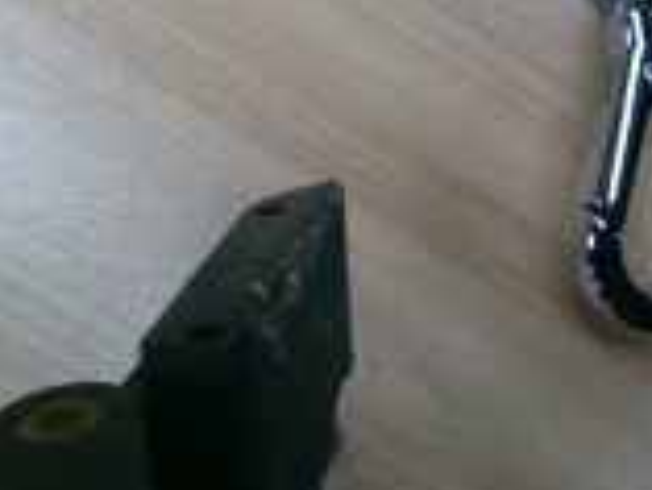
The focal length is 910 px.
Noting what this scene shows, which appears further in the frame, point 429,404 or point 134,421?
point 429,404

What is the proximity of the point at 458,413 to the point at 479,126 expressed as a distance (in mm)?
39

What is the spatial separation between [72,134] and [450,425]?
0.06m

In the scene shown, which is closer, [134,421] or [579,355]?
[134,421]

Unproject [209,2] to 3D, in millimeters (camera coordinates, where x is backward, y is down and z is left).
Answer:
(-120, -31, 14)

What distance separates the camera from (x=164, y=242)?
124 mm

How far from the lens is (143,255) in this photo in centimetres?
12.5

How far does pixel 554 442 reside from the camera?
12.1cm

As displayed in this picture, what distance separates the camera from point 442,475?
0.12m

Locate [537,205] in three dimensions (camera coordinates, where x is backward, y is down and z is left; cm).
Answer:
(-11.8, -0.5, -2.8)

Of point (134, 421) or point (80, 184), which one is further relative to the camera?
point (80, 184)

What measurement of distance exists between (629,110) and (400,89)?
0.099ft

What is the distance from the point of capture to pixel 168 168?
0.12 meters

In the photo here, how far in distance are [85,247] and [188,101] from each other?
0.91 inches

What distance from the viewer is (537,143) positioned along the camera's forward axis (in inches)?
4.62

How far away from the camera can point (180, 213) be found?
0.12 m

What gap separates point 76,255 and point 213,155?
2.2 centimetres

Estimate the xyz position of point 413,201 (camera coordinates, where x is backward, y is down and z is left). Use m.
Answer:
(-0.120, -0.006, -0.012)

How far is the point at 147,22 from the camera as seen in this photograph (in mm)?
121

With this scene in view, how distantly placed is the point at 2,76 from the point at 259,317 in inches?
2.68

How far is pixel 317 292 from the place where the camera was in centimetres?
8.6
